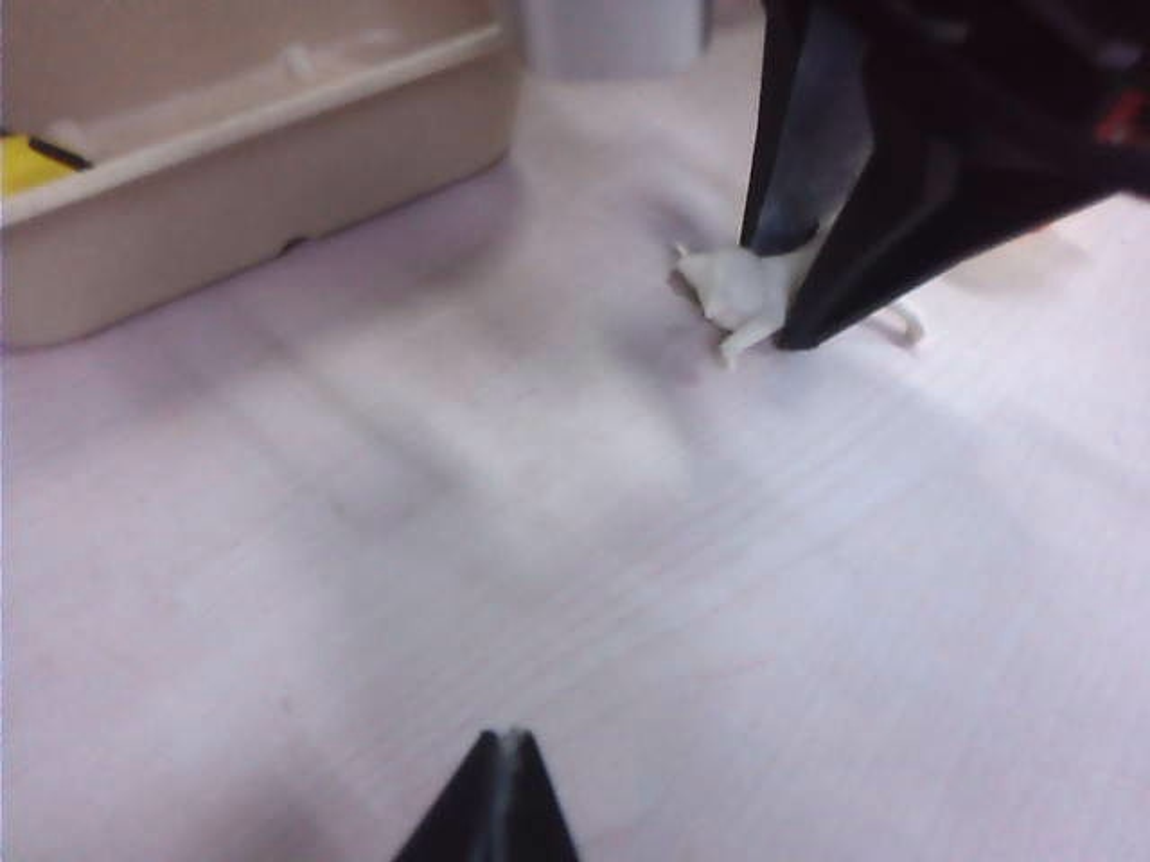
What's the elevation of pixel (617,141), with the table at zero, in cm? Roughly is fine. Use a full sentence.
Measured up from the table, pixel (617,141) is at 0 cm.

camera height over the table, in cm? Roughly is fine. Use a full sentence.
The lens's height over the table is 15 cm.

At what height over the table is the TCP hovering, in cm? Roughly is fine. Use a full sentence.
To bring its tips level with the table, the hand must descend 5 cm.

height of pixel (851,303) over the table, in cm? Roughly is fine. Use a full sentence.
Relative to the table, the height of pixel (851,303) is 2 cm.

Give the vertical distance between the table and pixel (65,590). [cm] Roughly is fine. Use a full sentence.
Measured up from the table, pixel (65,590) is at 0 cm.

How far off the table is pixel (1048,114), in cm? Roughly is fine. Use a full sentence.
Pixel (1048,114) is 8 cm above the table.

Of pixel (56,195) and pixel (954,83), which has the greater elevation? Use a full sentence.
Of pixel (56,195) and pixel (954,83), pixel (954,83) is higher.

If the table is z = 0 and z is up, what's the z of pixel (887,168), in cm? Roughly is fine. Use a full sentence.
Measured up from the table, pixel (887,168) is at 5 cm.

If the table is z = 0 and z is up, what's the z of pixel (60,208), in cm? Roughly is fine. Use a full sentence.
Relative to the table, the height of pixel (60,208) is 4 cm.

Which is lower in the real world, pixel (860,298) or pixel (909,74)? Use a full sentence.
The one that's lower is pixel (860,298).

